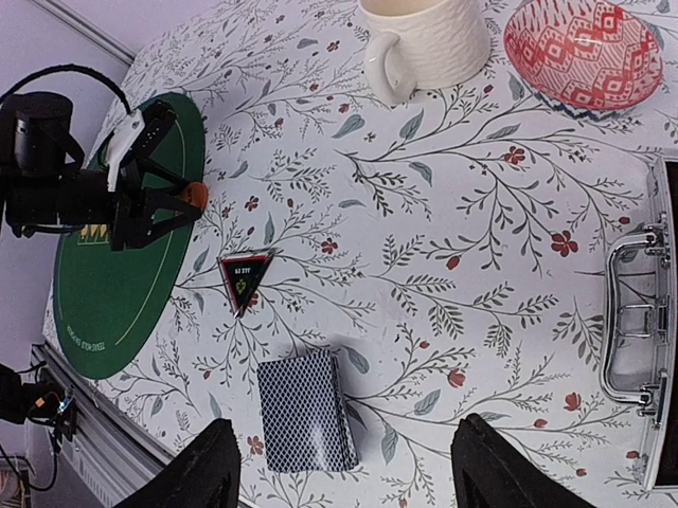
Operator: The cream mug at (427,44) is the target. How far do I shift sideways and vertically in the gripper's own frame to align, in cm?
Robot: right by 6 cm; up by 13 cm
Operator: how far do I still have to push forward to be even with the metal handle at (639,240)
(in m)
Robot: approximately 0.09 m
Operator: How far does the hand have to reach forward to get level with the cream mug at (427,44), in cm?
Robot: approximately 21 cm
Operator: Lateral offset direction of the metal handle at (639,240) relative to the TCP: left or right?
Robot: right
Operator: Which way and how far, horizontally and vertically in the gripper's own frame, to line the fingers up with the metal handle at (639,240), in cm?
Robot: right by 18 cm; up by 2 cm
